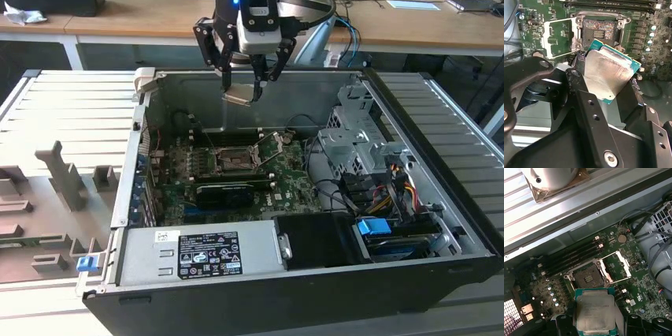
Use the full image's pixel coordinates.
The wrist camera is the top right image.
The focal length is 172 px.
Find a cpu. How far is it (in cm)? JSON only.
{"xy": [607, 74], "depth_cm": 14.5}
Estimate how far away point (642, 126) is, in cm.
10.4
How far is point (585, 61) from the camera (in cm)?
13.9
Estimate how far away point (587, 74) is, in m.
0.145
